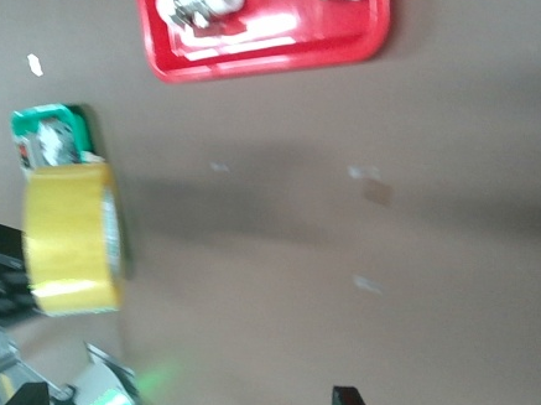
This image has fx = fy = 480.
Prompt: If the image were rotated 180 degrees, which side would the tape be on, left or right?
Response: right

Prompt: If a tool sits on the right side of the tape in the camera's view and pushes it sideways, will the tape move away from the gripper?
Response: yes

